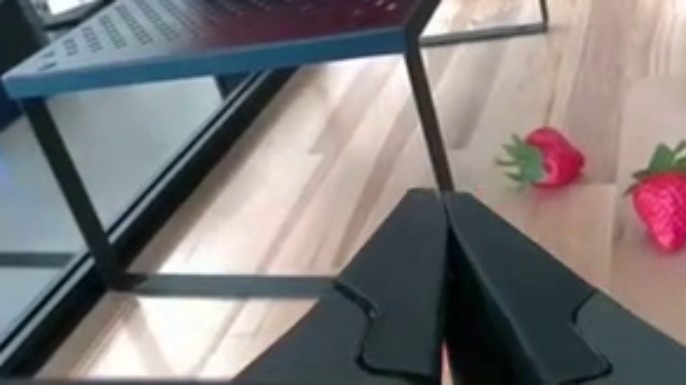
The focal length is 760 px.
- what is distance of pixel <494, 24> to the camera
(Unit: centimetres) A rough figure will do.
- About 66 cm.
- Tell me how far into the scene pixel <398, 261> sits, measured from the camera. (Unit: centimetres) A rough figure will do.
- About 8 cm.
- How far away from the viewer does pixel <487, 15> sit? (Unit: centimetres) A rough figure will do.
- About 68 cm.
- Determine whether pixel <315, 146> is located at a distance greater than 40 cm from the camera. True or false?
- True.
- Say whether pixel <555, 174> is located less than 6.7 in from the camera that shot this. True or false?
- False.
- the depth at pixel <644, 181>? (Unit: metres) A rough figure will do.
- About 0.36 m.
